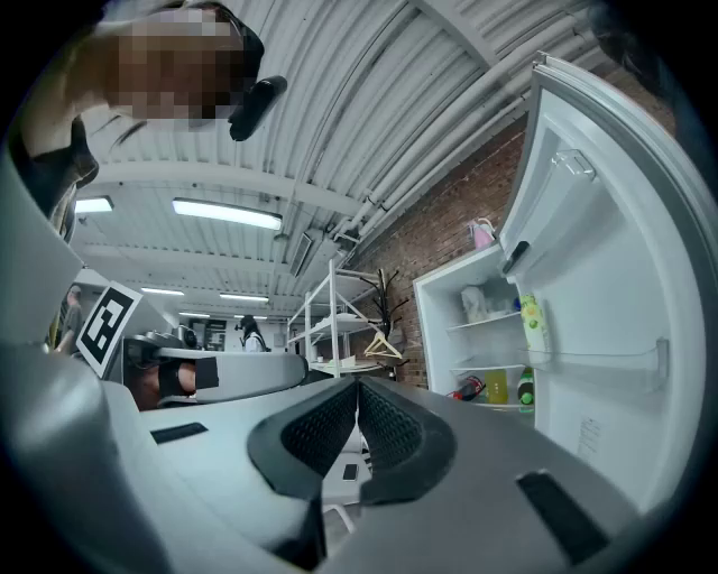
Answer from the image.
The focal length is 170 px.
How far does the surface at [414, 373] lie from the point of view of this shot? The depth is 143.8 cm.
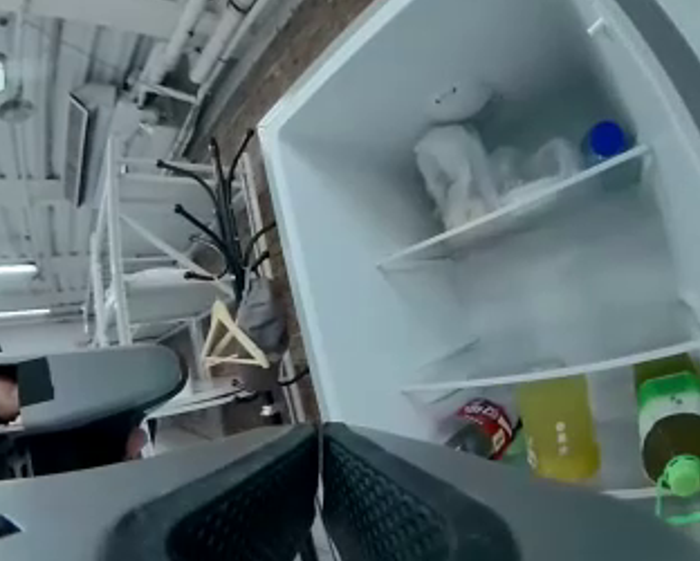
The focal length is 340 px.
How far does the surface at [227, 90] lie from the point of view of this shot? The depth is 170.0 cm.
